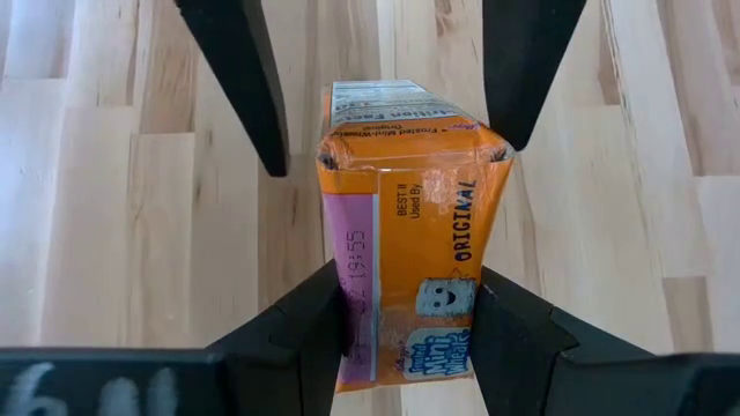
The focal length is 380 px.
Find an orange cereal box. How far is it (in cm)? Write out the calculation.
Position in the image: (414, 162)
Edge pixels: (333, 236), (489, 232)
Size in pixels = sqrt((489 - 333)**2 + (236 - 232)**2) = 156 px
Physical size ~ 3.4 cm
Depth = focal length * physical size / size in pixels = 380 * 3.4 / 156 = 8.3 cm
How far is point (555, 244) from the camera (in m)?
0.255
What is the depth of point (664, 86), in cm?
28.1
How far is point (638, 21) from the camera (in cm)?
29.1
